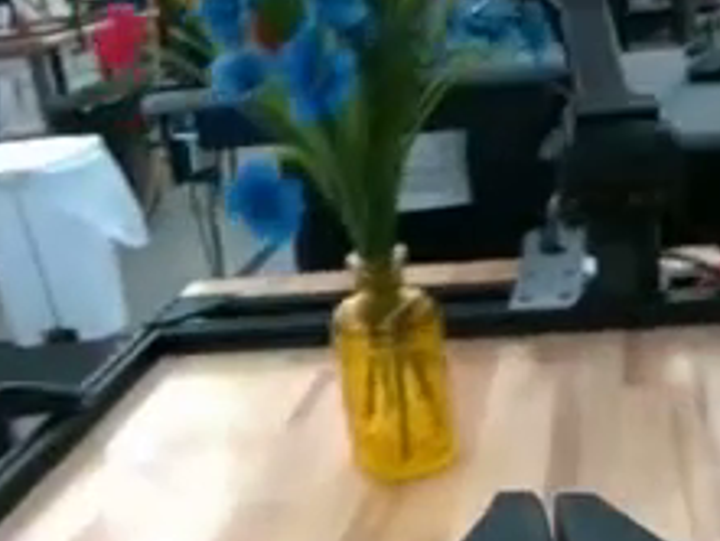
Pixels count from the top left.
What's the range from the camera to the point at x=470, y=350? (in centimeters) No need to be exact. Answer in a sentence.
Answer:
Measured from the camera, the point at x=470, y=350 is 76 cm away.
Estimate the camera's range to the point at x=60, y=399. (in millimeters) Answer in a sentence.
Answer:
Relative to the camera, the point at x=60, y=399 sits at a depth of 718 mm.
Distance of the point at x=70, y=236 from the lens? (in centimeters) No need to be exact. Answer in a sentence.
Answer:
Measured from the camera, the point at x=70, y=236 is 337 cm away.
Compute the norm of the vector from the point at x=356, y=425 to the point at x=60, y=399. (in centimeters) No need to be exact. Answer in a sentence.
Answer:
Between the point at x=356, y=425 and the point at x=60, y=399, the distance is 23 cm.
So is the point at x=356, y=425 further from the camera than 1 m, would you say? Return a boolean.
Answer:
false
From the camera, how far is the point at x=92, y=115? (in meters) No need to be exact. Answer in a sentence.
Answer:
Relative to the camera, the point at x=92, y=115 sits at a depth of 4.47 m.
